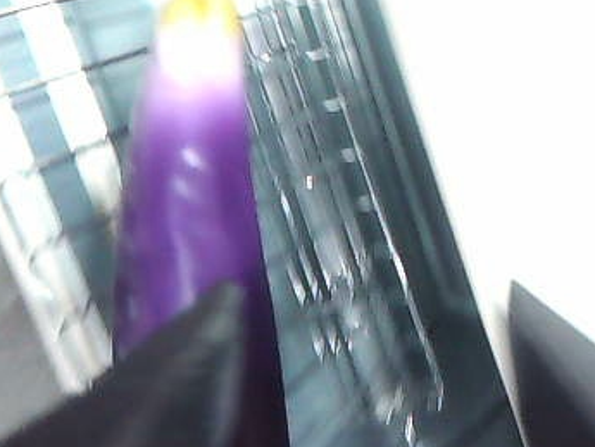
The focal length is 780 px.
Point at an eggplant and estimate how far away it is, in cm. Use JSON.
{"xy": [190, 237], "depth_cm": 12.5}
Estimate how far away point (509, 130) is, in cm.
19.5
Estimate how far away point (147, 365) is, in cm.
9.2
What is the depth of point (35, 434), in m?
0.078
